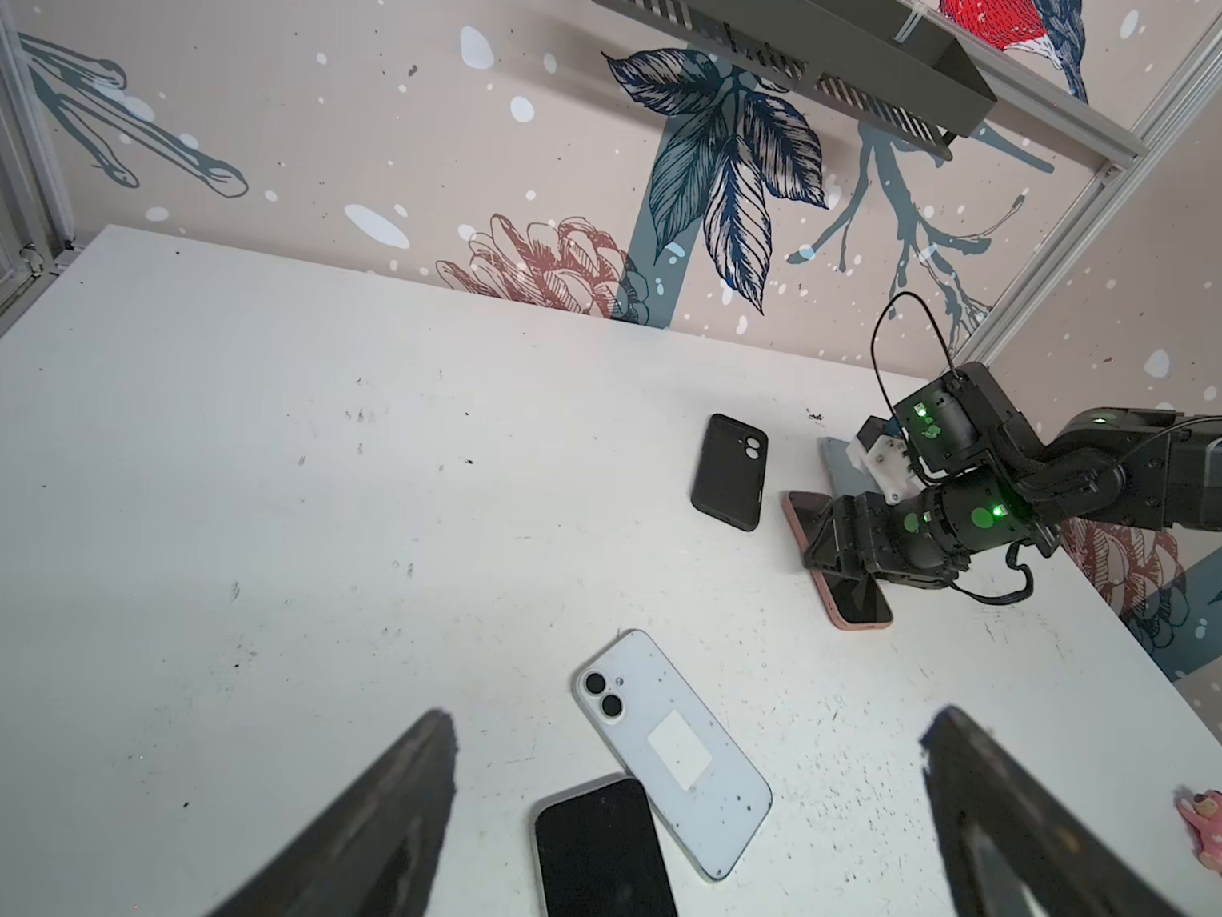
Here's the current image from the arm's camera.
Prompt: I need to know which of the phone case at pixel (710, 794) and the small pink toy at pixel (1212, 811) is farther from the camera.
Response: The small pink toy

